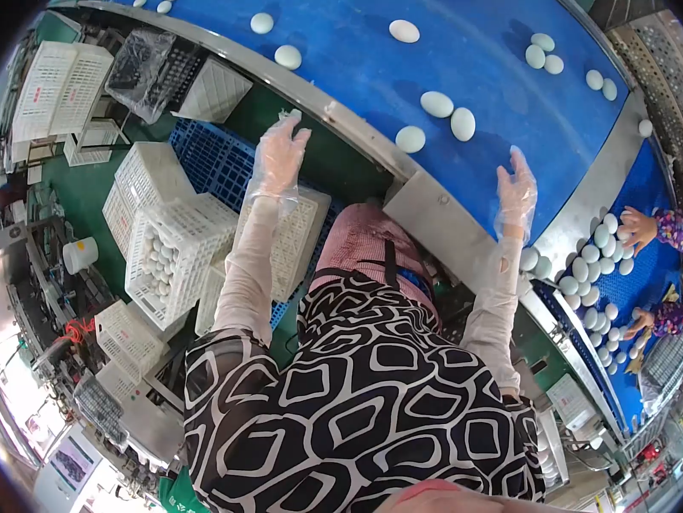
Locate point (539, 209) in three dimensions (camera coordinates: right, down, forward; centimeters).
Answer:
(41.4, -10.2, 43.0)

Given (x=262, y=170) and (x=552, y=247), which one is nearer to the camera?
(x=262, y=170)

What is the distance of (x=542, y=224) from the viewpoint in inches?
17.30

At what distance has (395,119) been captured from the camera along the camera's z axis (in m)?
0.42

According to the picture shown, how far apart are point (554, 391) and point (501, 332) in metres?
2.38

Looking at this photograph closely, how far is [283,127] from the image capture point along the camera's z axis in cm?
39.4

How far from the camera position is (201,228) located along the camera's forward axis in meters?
1.00

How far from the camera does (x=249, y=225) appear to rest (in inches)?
15.11

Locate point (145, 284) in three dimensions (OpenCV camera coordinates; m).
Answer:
(-1.034, 0.139, 1.083)

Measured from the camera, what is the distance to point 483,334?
13.73 inches

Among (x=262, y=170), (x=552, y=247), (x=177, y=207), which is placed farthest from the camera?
(x=177, y=207)

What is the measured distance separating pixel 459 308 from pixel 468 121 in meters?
0.51

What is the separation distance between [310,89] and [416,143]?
0.751ft

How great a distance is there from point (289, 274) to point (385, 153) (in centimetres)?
75.5

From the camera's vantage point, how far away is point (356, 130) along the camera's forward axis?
0.42 m

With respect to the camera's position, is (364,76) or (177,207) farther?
(177,207)

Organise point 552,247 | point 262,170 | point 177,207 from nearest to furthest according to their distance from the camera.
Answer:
point 262,170
point 552,247
point 177,207

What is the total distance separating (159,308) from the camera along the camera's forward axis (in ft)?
3.35

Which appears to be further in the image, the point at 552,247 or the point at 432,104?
the point at 552,247

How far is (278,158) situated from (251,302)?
0.22 meters

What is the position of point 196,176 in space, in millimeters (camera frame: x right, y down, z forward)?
(-829, -452, 1274)

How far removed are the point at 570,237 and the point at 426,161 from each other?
0.40 metres

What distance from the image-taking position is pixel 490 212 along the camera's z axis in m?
0.46
